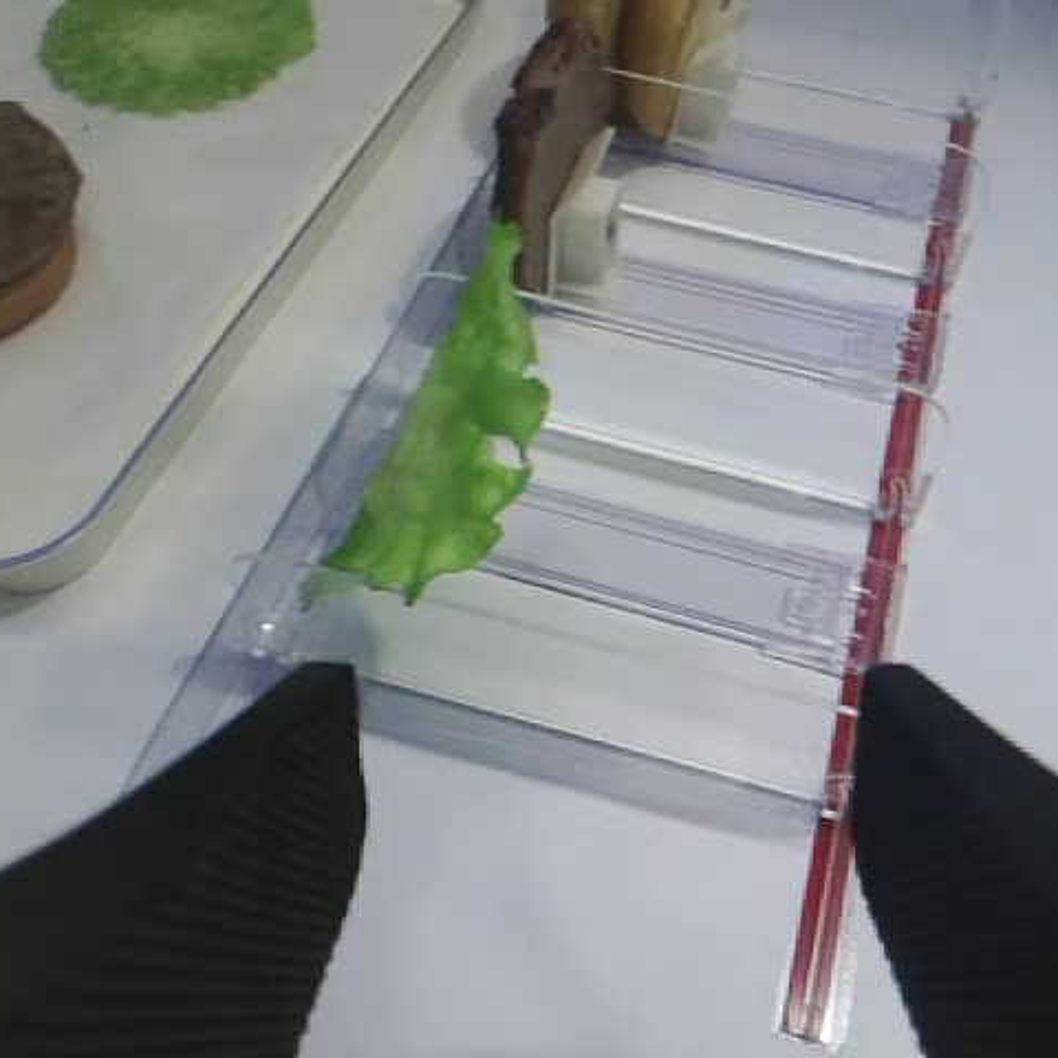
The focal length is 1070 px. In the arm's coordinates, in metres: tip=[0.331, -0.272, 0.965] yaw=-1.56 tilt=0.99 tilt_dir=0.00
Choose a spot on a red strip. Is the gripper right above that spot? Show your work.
Red strip: pixel (834, 849)
Going straight down, the gripper lands at: (593, 1045)
Error right in the image: about 0.063 m
Error up in the image: about 0.047 m
Image right, in the arm's axes = (cos(yaw), sin(yaw)) = (cos(-1.56), sin(-1.56)) = (0.011, -1.000)
Image up, in the arm's axes = (-sin(yaw), cos(yaw)) = (1.000, 0.011)
Move = error right * image right + error up * image up = 0.063 * (0.011, -1.000) + 0.047 * (1.000, 0.011) = (0.048, -0.062) m
Goal = tip + move = (0.331, -0.272) + (0.048, -0.062) = (0.379, -0.334) m
Length of the move = sqrt(0.048^2 + (-0.062)^2) = 0.078 m
Lined up (within 0.02 m)? 0.078 >= 0.02, so no
